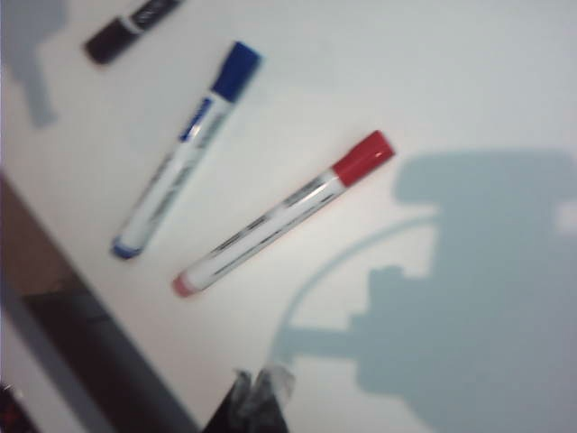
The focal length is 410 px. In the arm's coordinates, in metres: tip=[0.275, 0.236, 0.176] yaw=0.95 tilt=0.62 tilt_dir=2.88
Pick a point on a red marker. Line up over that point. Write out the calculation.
Red marker: pixel (284, 214)
Spot straight below the gripper: (340, 287)
Offset right in the picture ≈ -0.032 m
Offset up in the picture ≈ 0.041 m
Picture right, in the arm's axes = (cos(yaw), sin(yaw)) = (cos(0.95), sin(0.95)) = (0.582, 0.813)
Picture up, in the arm's axes = (-sin(yaw), cos(yaw)) = (-0.813, 0.582)
Move = offset right × picture right + offset up × picture up = -0.032 × (0.582, 0.813) + 0.041 × (-0.813, 0.582) = (-0.052, -0.002) m
New position = tip + move = (0.275, 0.236) + (-0.052, -0.002) = (0.223, 0.234) m
Distance to move = √((-0.052)² + (-0.002)²) = 0.052 m
Already lined up (within 0.02 m)? 0.052 ≥ 0.02, so no
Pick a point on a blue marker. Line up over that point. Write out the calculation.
Blue marker: pixel (186, 148)
Spot straight below the gripper: (340, 287)
Offset right in the picture ≈ -0.091 m
Offset up in the picture ≈ 0.080 m
Picture right, in the arm's axes = (cos(yaw), sin(yaw)) = (cos(0.95), sin(0.95)) = (0.582, 0.813)
Picture up, in the arm's axes = (-sin(yaw), cos(yaw)) = (-0.813, 0.582)
Move = offset right × picture right + offset up × picture up = -0.091 × (0.582, 0.813) + 0.080 × (-0.813, 0.582) = (-0.118, -0.027) m
New position = tip + move = (0.275, 0.236) + (-0.118, -0.027) = (0.157, 0.209) m
Distance to move = √((-0.118)² + (-0.027)²) = 0.121 m
Already lined up (within 0.02 m)? 0.121 ≥ 0.02, so no
